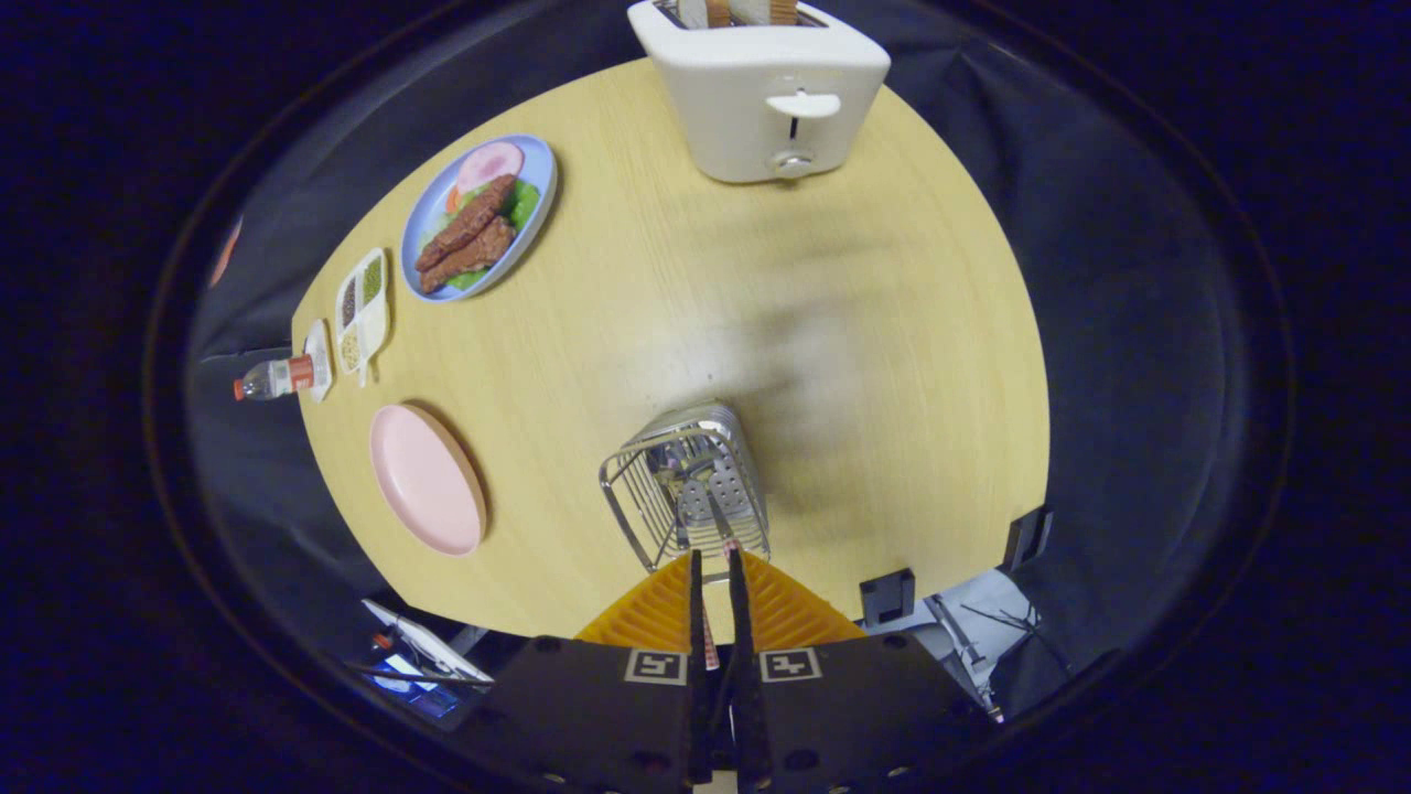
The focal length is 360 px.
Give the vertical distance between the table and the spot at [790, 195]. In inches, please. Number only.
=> 0.0
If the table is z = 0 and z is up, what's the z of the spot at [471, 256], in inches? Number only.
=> 1.3
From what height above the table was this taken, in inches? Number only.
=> 10.4
